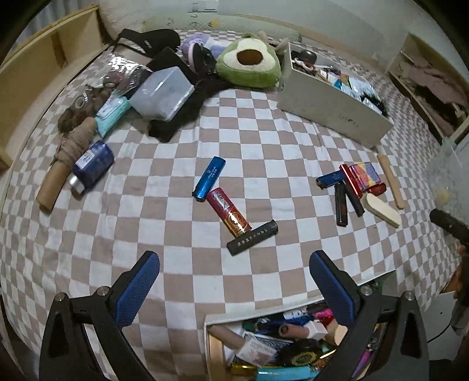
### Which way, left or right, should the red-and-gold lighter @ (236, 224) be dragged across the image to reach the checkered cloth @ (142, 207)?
left

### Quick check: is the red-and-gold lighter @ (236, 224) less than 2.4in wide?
Yes.

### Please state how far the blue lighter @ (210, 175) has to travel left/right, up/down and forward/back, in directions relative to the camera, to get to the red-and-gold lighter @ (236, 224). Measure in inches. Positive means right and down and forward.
(+1.6, +2.9, -1.2)

